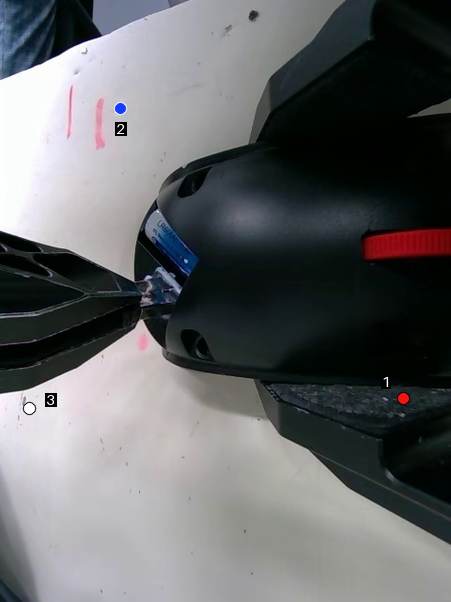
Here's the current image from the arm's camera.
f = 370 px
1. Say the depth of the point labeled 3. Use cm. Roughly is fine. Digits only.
17
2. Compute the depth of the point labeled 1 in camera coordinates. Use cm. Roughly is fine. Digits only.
6
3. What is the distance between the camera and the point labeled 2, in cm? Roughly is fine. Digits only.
15
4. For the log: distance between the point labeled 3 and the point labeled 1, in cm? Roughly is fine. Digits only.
17
